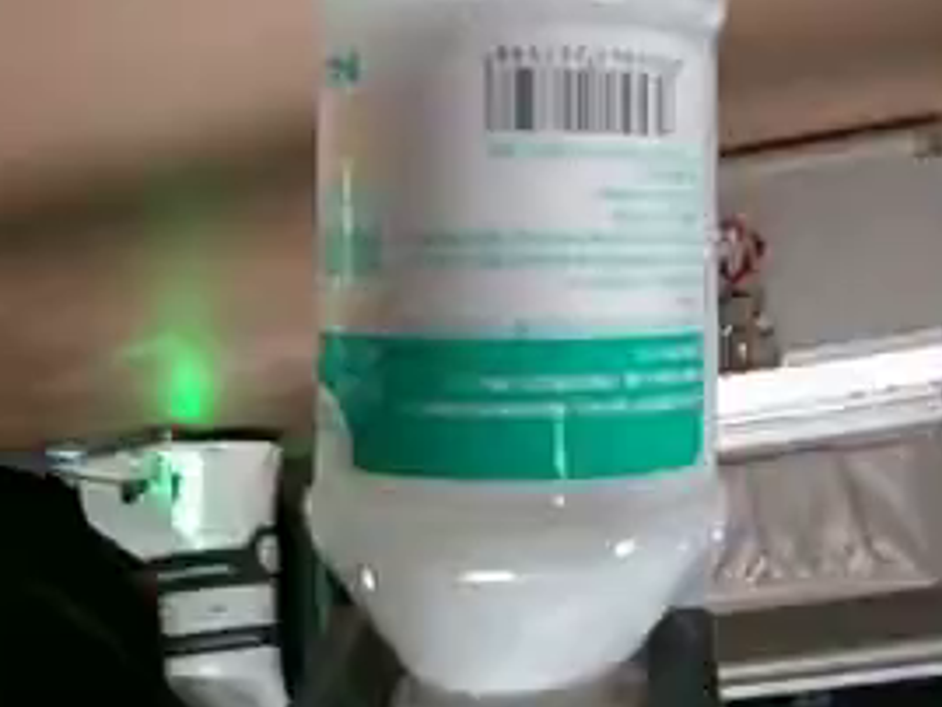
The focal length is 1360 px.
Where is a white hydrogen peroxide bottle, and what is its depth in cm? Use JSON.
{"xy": [516, 502], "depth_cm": 12.8}
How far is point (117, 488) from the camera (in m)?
1.344
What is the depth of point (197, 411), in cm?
123.1
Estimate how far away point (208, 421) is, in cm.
127.5
